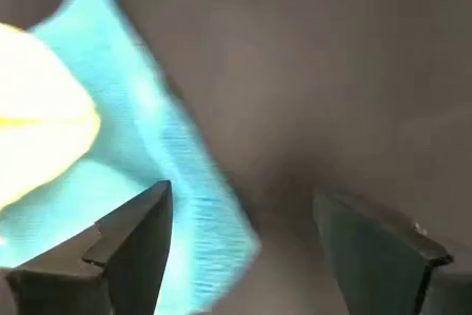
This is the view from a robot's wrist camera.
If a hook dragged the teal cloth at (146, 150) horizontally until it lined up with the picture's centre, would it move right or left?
right

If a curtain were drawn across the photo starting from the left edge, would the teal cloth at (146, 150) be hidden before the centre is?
yes

